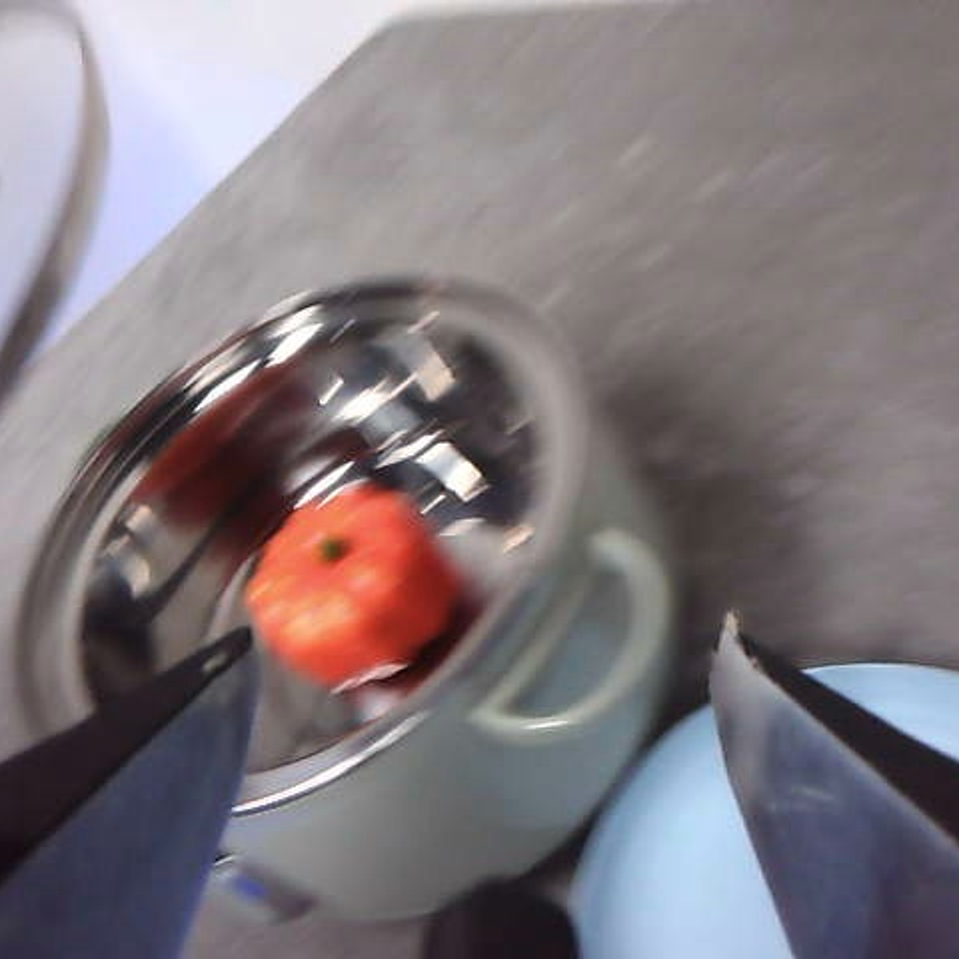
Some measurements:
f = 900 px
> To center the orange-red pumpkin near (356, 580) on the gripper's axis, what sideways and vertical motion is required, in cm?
Left by 4.9 centimeters, down by 8.7 centimeters.
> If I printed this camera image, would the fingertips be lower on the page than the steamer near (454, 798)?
No.
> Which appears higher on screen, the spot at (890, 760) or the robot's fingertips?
The robot's fingertips.
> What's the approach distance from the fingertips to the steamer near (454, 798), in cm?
11.0 centimeters.
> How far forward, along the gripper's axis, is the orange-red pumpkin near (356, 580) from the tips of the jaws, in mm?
187 millimeters.
